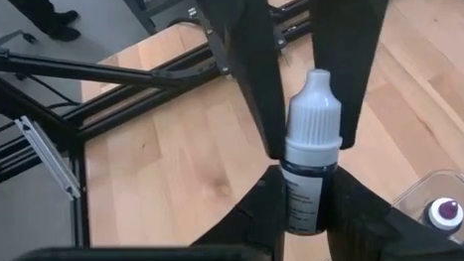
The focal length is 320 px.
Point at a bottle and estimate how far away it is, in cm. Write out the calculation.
Position in the image: (314, 139)
Edge pixels: (300, 234), (322, 69)
Apparent size = sqrt((322 - 300)**2 + (234 - 69)**2) = 166 px
Real size ~ 5.0 cm
Distance = focal length * real size / apparent size = 320 * 5.0 / 166 = 9.6 cm
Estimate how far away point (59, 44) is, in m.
2.253
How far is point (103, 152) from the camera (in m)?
0.557
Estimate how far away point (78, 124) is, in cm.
58.0
